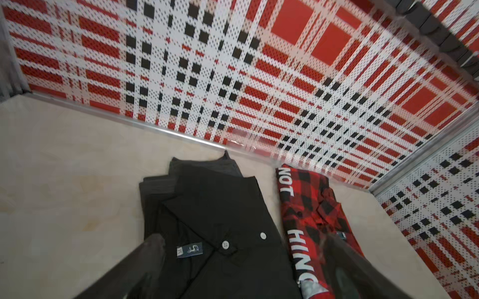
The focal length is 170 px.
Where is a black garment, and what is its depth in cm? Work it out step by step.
Position in the image: (215, 210)
Edges: (153, 231), (277, 232)
Apparent size = sqrt((277 - 153)**2 + (232 - 231)**2) = 124 px
Physical size ~ 22.6 cm
Depth = focal length * physical size / apparent size = 170 * 22.6 / 124 = 31.0 cm
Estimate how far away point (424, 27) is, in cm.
37.0
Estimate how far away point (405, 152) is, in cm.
64.6
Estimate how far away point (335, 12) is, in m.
0.37
